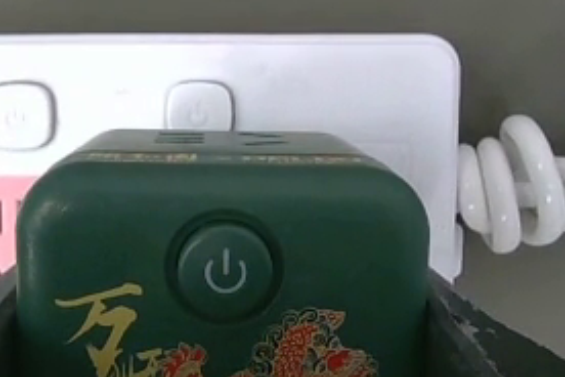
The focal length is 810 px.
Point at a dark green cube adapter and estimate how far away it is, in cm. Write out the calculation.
Pixel: (226, 285)
Endpoints: (21, 342), (422, 342)
Size in pixels = 422 − 21 = 401 px
Physical size ≈ 5.5 cm
Depth = focal length × physical size ÷ size in pixels = 810 × 5.5 ÷ 401 = 11.1 cm
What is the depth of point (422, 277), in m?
0.112
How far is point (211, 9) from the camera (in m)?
0.212
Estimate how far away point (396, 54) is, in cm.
19.3
